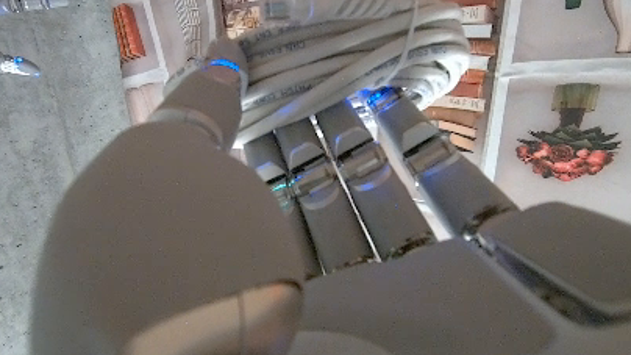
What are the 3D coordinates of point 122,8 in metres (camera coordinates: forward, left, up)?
(0.737, 0.444, 0.357)

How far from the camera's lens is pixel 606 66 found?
17.55 inches

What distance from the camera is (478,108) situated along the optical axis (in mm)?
506

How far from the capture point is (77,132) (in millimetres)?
846

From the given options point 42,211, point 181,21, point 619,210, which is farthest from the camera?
point 42,211

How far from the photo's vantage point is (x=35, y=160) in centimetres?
76.1

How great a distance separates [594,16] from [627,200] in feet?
0.689

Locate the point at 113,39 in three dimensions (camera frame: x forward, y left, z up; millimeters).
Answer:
(898, 569, 356)

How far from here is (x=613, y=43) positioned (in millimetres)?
437

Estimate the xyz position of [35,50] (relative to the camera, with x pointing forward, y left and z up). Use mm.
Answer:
(729, 662, 276)

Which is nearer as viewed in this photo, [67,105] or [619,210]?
[619,210]

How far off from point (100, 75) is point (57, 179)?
11.14 inches

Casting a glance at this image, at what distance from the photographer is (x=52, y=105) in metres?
0.780

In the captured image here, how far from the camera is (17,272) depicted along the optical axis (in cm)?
76.1

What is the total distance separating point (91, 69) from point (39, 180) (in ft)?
0.980

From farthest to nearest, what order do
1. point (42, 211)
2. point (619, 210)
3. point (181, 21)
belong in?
point (42, 211) → point (181, 21) → point (619, 210)

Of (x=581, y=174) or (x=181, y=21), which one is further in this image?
(x=181, y=21)

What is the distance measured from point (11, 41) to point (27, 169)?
272 millimetres

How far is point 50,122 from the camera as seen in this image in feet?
2.568

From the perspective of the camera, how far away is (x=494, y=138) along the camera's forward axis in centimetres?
51.1

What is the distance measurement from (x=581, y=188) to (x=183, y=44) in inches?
28.59

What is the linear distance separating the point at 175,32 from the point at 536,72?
656 mm
